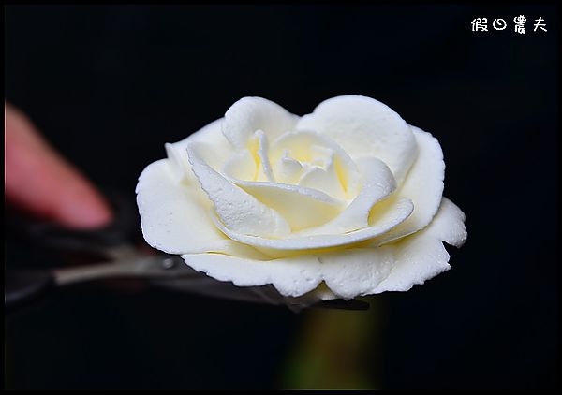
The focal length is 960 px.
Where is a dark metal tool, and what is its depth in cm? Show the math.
Pixel: (130, 264)
Opposite edges: (12, 225), (366, 303)
Apparent size = √((366 − 12)² + (303 − 225)²) = 362 px
Actual size ≈ 7.0 cm
Distance from the camera = focal length × actual size ÷ apparent size = 960 × 7.0 ÷ 362 = 18.6 cm
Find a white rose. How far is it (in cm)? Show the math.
Pixel: (304, 199)
Opposite edges: (136, 191), (462, 213)
Apparent size = √((462 − 136)² + (213 − 191)²) = 327 px
Actual size ≈ 4.9 cm
Distance from the camera = focal length × actual size ÷ apparent size = 960 × 4.9 ÷ 327 = 14.4 cm
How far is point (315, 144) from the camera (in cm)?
14.8
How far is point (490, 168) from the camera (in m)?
0.228
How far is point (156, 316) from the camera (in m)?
0.246
